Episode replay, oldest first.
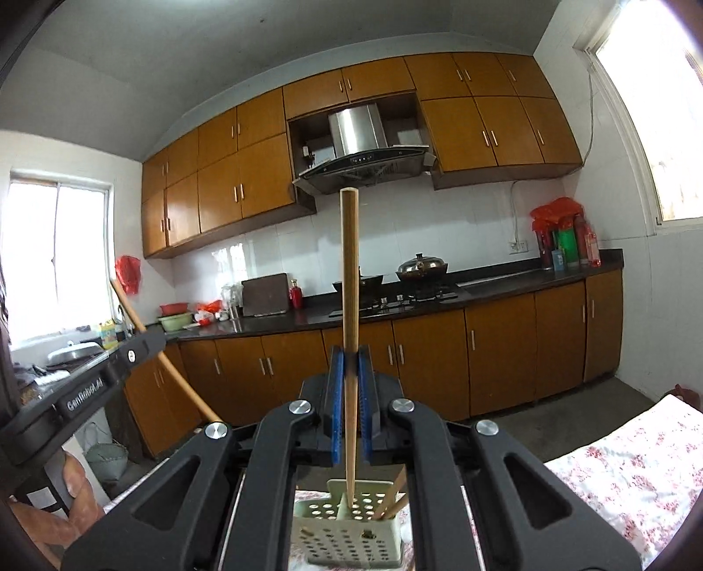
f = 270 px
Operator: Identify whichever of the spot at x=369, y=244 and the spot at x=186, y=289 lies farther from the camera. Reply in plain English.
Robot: the spot at x=186, y=289
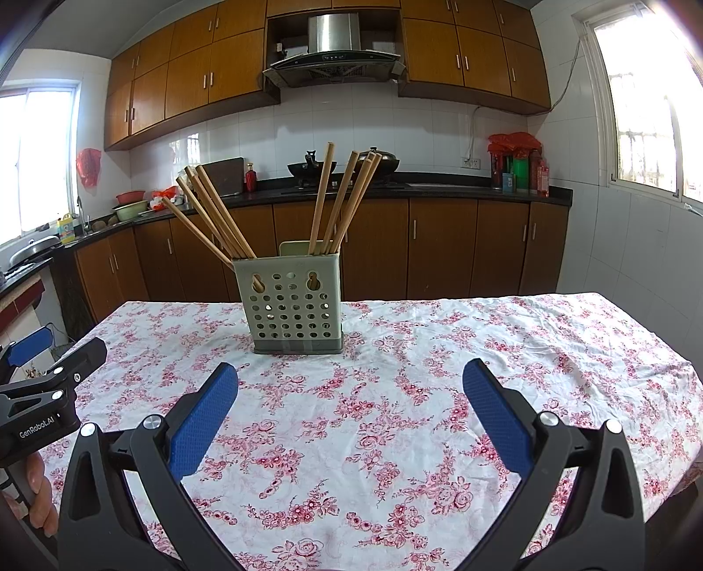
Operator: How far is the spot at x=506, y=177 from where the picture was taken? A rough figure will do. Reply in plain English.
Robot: Its depth is about 154 centimeters.
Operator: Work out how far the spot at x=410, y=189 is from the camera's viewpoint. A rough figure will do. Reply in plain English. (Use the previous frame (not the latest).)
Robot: Roughly 179 centimeters.
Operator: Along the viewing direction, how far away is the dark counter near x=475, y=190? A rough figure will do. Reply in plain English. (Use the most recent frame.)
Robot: Its depth is about 142 centimeters.
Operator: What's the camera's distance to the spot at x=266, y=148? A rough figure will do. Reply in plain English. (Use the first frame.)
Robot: Around 158 centimeters.
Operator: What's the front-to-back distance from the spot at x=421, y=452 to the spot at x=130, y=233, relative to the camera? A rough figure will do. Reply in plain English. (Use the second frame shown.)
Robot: 120 centimeters behind.
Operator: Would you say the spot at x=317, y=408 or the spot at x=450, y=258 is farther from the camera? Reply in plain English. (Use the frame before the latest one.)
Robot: That's the spot at x=450, y=258.
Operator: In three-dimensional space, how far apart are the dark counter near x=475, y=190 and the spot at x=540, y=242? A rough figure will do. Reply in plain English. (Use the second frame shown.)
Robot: Around 55 centimeters, point to point.
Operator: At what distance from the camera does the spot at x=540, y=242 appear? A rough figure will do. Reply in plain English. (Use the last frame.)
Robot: The spot at x=540, y=242 sits about 141 centimeters away.
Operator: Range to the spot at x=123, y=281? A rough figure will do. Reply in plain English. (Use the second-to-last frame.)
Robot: That's 160 centimeters.
